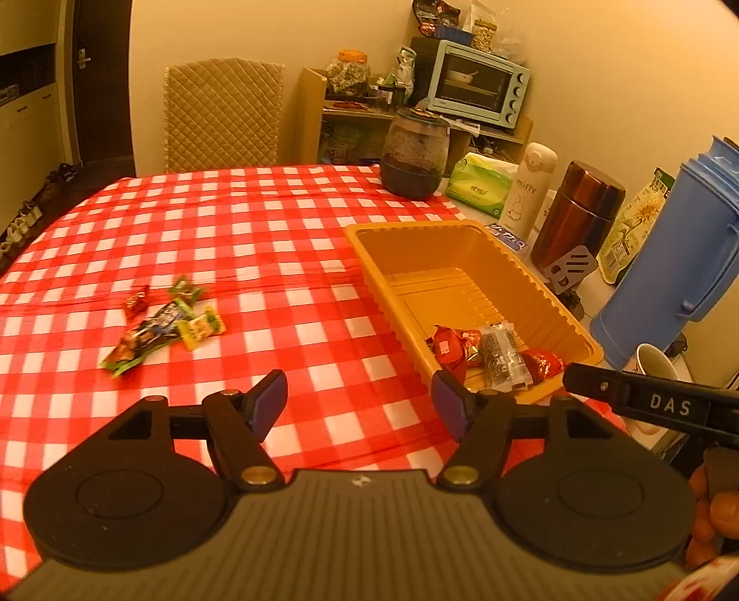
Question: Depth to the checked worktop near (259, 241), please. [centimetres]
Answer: Looks like 46.2 cm.

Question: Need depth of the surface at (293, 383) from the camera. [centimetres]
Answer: 30.4 cm.

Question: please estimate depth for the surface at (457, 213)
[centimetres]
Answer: It's about 62.1 cm away.

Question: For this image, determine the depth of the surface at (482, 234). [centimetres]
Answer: Its depth is about 45.7 cm.

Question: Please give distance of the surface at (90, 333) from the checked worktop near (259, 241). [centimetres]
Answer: It comes to 25.8 cm.

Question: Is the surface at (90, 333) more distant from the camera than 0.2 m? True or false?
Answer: True.

